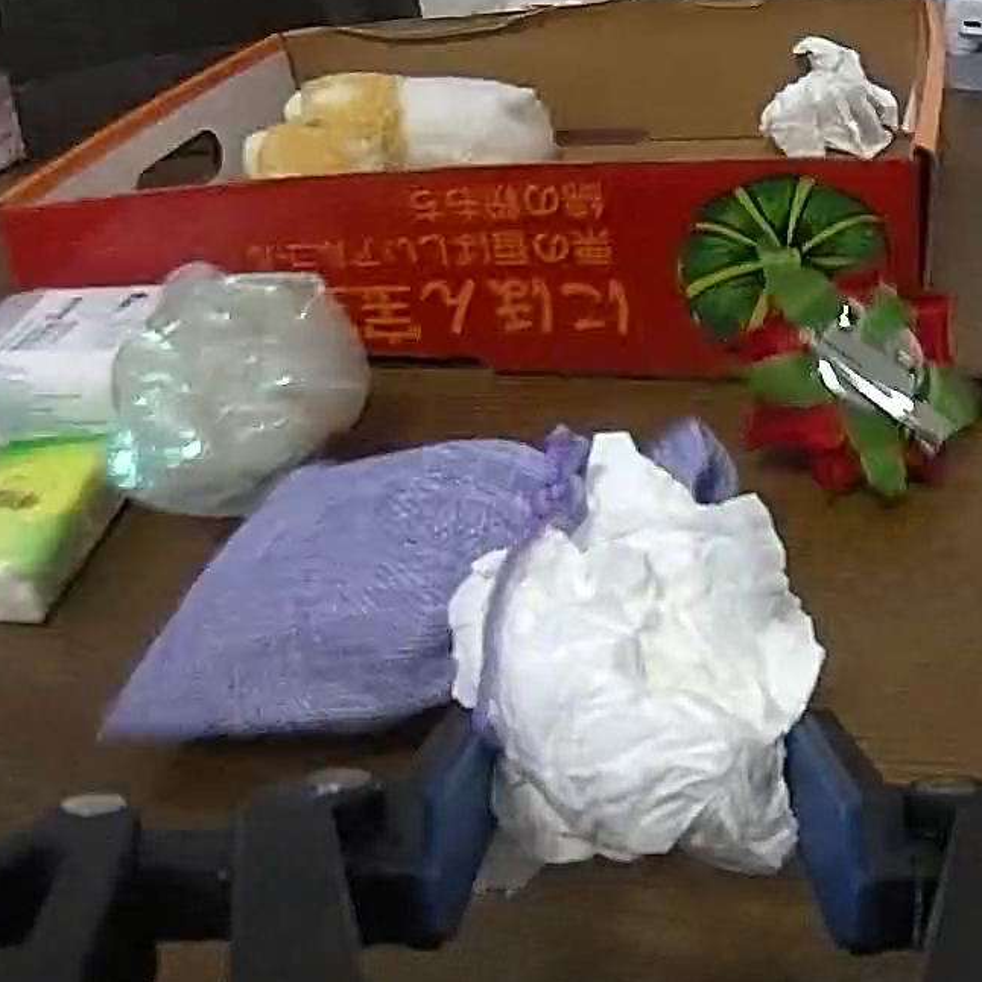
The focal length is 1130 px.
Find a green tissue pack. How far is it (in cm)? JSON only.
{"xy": [12, 535], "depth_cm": 27.6}
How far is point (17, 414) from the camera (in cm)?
31.7
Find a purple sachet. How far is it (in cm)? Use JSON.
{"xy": [354, 589], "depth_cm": 23.4}
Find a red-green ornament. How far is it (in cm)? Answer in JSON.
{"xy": [856, 391], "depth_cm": 27.5}
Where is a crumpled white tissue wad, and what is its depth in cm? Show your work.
Pixel: (643, 665)
Opposite edges: (456, 667), (820, 645)
Span in the image = √((820 - 456)² + (667 - 645)²) = 365 px
Physical span ≈ 4.5 cm
Depth = focal length × physical span / span in the image = 1130 × 4.5 / 365 = 13.9 cm
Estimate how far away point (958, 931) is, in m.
0.072
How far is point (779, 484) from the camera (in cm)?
29.5
